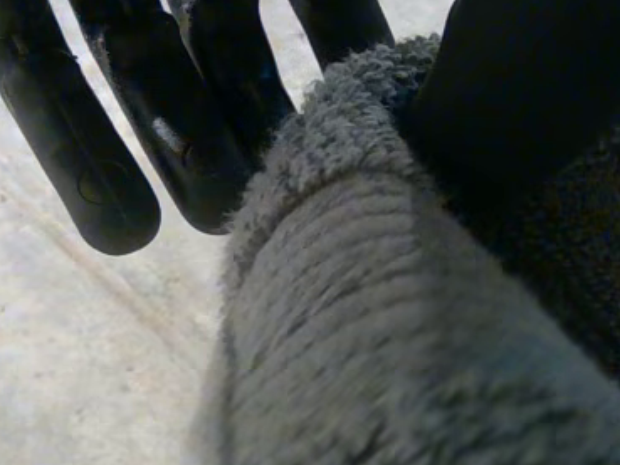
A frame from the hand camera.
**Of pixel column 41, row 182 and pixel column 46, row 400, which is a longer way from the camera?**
pixel column 41, row 182

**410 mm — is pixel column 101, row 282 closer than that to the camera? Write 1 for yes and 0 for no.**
0

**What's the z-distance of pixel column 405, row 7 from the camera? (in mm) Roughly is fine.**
1063 mm

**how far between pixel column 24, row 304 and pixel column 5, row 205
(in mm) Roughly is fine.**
141 mm

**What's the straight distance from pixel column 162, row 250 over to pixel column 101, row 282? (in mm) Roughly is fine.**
83 mm

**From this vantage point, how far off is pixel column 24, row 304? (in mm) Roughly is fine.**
761 mm

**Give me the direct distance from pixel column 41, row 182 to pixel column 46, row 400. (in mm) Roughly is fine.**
286 mm

